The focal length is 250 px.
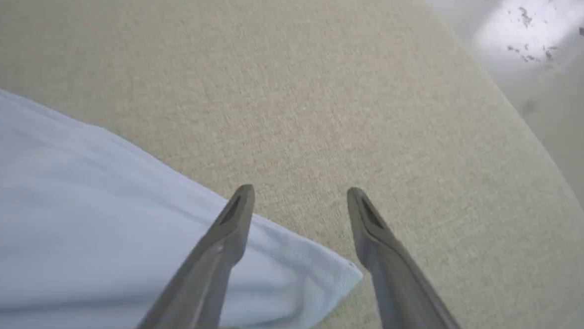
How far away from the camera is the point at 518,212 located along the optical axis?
165mm

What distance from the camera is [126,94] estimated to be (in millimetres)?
192

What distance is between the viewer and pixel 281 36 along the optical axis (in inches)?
9.23

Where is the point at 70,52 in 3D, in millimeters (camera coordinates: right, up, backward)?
(-203, 103, -216)

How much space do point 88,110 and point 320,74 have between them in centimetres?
18.8

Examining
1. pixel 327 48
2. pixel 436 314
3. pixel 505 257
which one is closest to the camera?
pixel 436 314

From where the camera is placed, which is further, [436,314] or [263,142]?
[263,142]

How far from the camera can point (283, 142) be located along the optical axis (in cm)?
18.0

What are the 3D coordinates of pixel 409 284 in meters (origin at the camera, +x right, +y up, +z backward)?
(0.031, -0.031, -0.062)

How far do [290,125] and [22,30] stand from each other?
0.307 m

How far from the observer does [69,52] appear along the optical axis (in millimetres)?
217

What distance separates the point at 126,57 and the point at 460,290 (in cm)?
30.7

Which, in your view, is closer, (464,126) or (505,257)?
(505,257)

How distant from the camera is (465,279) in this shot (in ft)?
0.473

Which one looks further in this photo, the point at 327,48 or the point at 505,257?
the point at 327,48

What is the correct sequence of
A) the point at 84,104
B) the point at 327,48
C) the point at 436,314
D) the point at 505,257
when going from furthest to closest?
the point at 327,48, the point at 84,104, the point at 505,257, the point at 436,314

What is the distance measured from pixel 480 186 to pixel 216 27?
0.262 m

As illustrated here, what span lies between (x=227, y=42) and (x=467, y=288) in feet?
0.861

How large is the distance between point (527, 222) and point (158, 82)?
294 mm

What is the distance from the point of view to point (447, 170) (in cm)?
17.2

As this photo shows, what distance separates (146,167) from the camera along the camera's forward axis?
6.52 inches

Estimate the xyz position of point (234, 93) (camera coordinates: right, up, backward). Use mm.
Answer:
(-46, 57, -199)

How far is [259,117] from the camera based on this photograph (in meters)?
0.190
